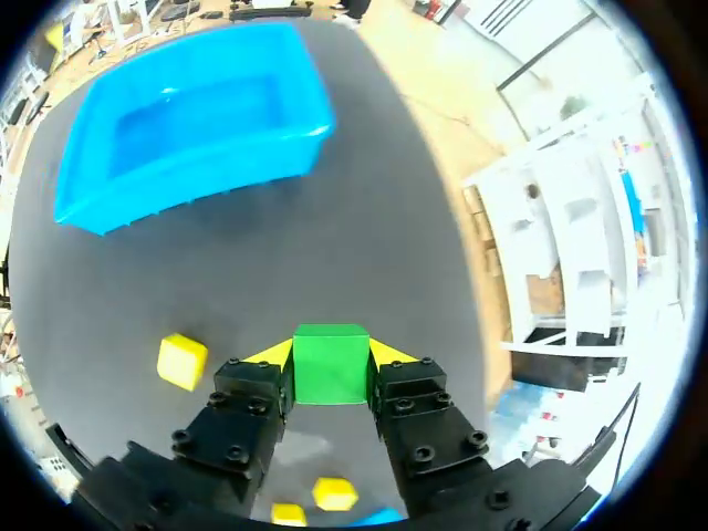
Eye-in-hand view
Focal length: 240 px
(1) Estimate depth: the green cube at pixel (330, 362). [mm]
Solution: 91
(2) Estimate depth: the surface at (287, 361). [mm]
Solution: 85
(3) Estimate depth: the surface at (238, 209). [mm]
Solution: 183
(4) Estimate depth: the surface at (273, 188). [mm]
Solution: 194
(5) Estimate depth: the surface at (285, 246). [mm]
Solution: 190
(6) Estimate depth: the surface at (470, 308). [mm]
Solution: 236
